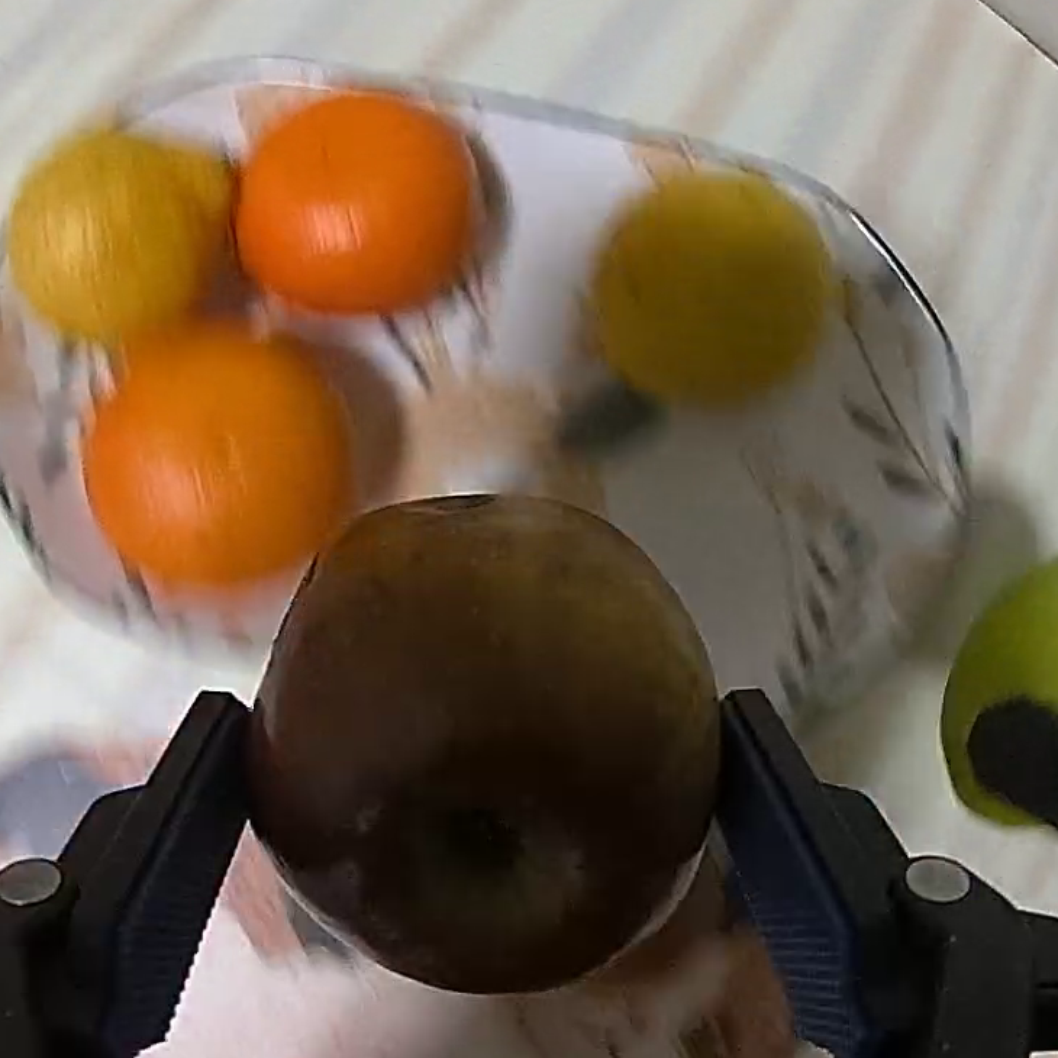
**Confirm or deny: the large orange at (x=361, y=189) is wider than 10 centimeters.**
nope

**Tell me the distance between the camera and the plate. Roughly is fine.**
That's 24 centimeters.

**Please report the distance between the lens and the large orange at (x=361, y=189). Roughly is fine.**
It's about 20 centimeters away.

